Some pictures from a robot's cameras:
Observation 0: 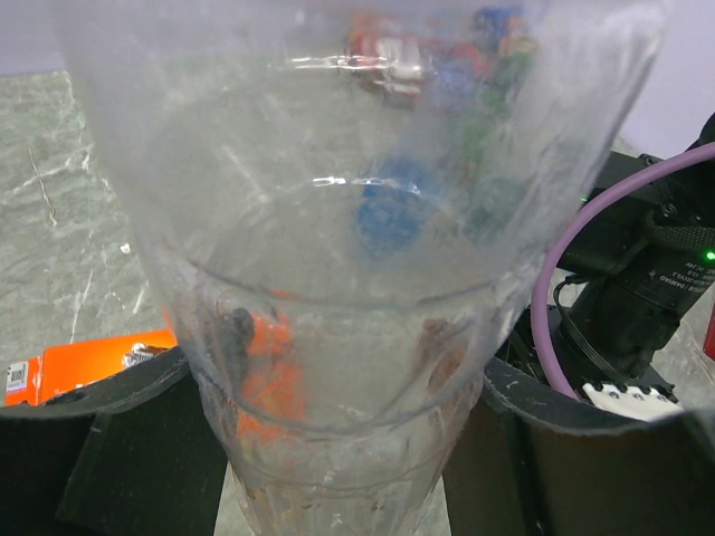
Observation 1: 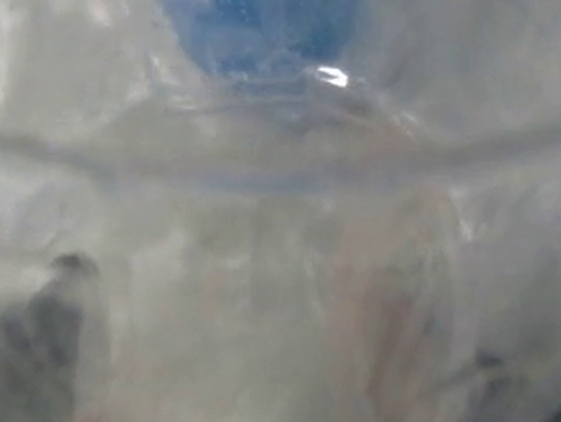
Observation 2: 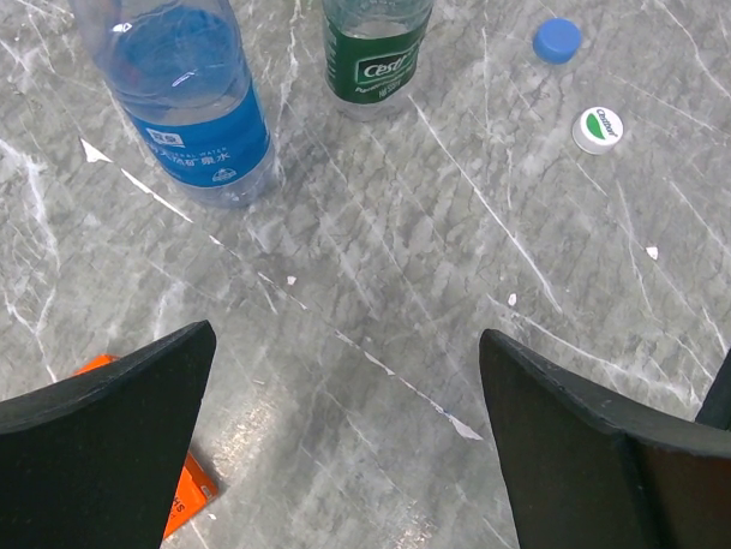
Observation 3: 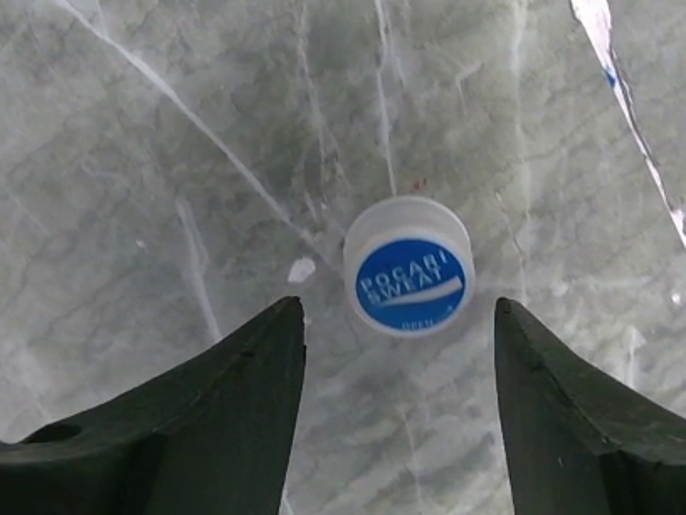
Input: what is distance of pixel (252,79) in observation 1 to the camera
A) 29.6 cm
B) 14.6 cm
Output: A)
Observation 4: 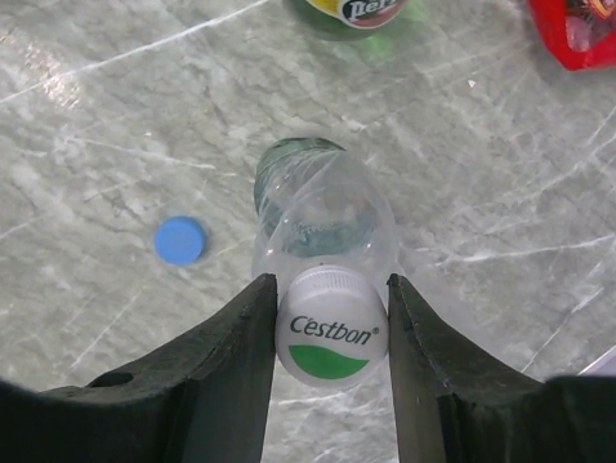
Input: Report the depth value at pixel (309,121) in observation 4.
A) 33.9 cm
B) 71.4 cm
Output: A)
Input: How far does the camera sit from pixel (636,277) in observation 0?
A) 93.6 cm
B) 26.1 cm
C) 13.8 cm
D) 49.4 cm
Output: B)
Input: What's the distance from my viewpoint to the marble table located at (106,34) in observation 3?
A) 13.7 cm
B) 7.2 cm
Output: A)
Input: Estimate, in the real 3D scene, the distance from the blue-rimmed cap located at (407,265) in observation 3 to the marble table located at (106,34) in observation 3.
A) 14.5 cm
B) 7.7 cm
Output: B)
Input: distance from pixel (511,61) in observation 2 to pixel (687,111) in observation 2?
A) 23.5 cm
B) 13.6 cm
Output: B)
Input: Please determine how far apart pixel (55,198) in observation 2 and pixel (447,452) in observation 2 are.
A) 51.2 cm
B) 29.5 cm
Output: B)
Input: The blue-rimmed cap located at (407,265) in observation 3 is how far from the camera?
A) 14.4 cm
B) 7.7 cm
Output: A)
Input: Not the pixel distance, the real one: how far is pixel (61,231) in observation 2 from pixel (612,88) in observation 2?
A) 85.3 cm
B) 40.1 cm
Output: B)
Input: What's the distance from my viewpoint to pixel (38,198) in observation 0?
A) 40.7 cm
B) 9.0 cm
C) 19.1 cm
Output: A)
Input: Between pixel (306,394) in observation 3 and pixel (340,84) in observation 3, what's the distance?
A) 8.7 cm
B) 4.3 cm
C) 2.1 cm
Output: A)
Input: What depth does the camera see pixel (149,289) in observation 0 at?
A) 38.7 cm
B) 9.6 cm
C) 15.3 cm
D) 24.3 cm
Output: A)
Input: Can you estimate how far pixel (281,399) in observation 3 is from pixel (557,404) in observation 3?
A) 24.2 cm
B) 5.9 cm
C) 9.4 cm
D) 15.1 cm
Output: B)
